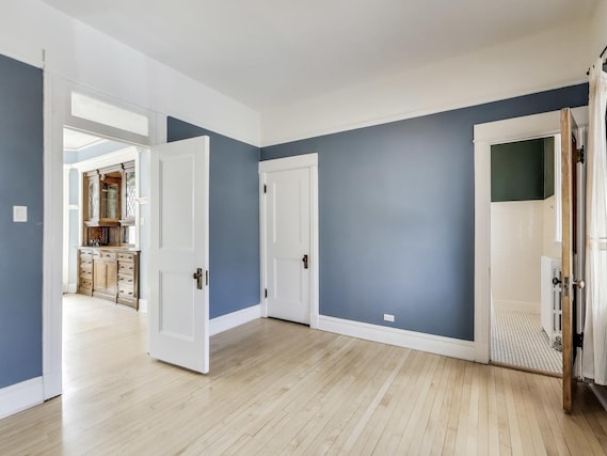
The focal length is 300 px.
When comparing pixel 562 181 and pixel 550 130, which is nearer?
pixel 562 181

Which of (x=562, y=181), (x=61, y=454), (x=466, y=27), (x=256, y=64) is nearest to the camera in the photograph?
(x=61, y=454)

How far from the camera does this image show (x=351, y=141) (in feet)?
12.3

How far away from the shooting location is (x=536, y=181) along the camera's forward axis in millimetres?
4596

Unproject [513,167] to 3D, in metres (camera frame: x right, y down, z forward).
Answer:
(3.33, -0.96, 4.78)

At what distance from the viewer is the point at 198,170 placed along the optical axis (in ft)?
9.13

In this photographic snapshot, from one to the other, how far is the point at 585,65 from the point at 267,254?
391 cm

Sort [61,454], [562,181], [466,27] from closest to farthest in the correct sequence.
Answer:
[61,454]
[562,181]
[466,27]

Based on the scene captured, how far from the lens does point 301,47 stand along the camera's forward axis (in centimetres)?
296

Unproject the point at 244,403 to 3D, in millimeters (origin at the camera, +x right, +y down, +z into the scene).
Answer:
(-443, 1325, 2312)

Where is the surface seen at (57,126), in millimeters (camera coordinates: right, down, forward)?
(-1969, -810, 2461)

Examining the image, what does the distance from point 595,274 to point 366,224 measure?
204 centimetres

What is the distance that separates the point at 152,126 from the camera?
3202 mm

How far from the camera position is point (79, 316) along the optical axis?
4.53m

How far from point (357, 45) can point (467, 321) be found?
2.91m

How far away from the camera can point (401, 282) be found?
3.41 meters

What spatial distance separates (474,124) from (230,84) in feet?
9.09

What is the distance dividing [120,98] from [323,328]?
3380 mm

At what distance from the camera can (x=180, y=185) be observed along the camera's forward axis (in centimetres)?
291

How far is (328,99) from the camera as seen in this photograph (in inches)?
155

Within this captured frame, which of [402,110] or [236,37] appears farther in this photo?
[402,110]

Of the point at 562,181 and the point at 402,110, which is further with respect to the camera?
the point at 402,110

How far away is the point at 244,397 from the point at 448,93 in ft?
11.3
